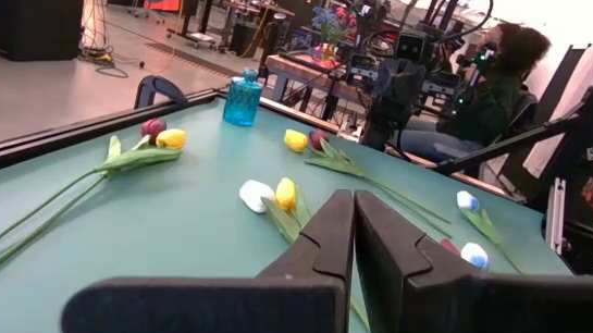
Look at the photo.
Query: After a horizontal flip of the picture, which one should I tell a viewer is the rightmost, the yellow tulip near (172, 137) or the stem near (12, 226)?
Result: The stem
Query: If this image were mirrored top-to-bottom, would the yellow tulip near (172, 137) then be to the left or right of the leaf near (288, 226)?
Result: Left
Query: If this image were a map with north pointing down, which of the leaf near (288, 226) or the yellow tulip near (172, 137) would lie further north?
Result: The leaf
Query: If this photo were flipped top-to-bottom, would the leaf near (288, 226) be to the left or right of the stem near (12, 226)?
Result: Right
Query: Which is nearer to bumping into the bottom border of the picture: the yellow tulip near (172, 137) or the stem near (12, 226)?
Result: The stem
